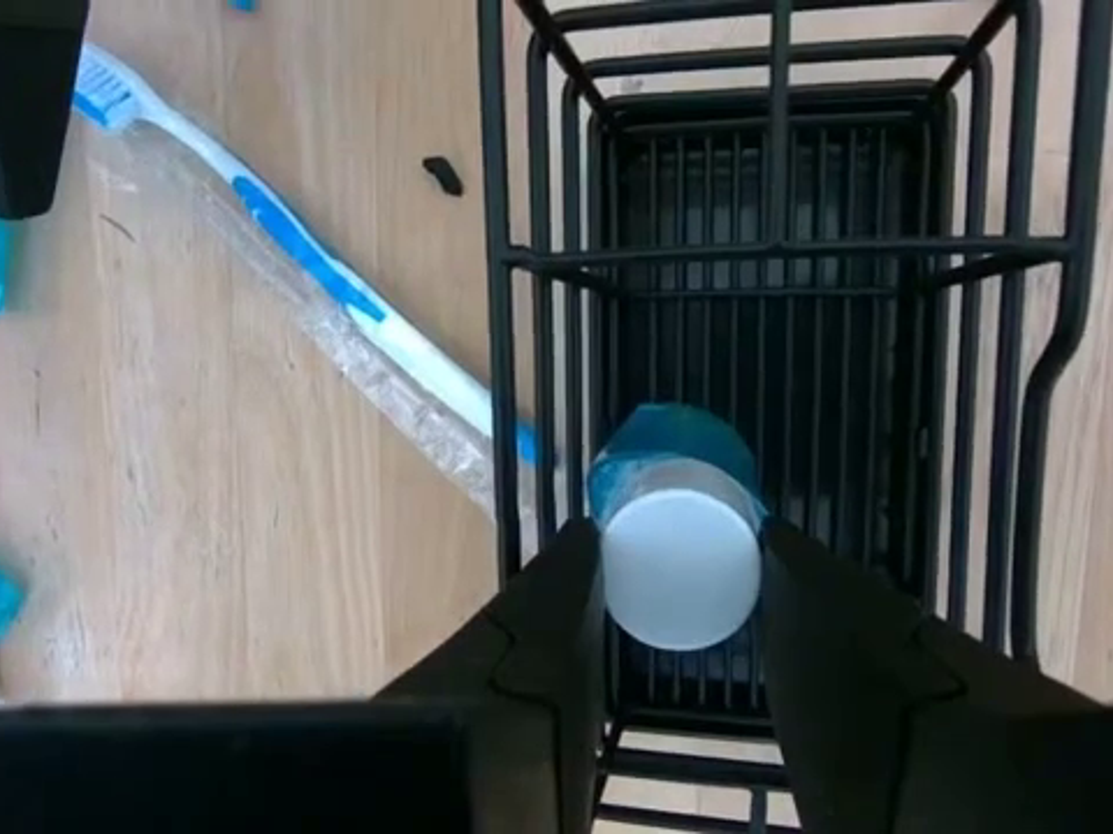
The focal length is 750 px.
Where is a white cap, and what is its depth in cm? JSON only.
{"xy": [678, 543], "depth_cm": 9.6}
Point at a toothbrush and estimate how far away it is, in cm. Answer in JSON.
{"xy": [117, 100], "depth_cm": 19.4}
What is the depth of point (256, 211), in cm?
19.3
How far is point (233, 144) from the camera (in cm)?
19.5
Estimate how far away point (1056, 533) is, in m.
0.176
